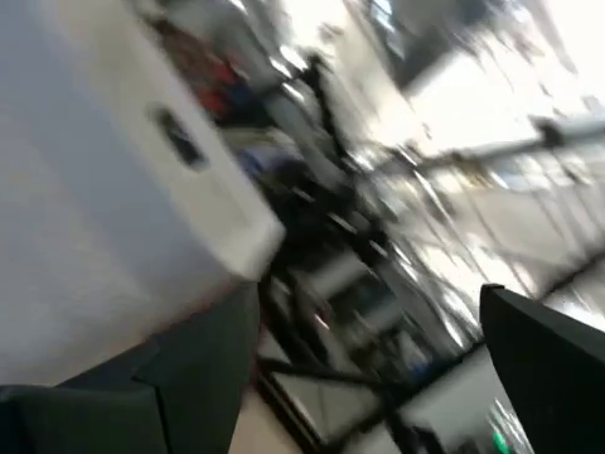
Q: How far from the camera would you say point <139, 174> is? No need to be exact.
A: Somewhere near 0.13 meters.
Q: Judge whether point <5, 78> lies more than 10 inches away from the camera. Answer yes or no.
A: no
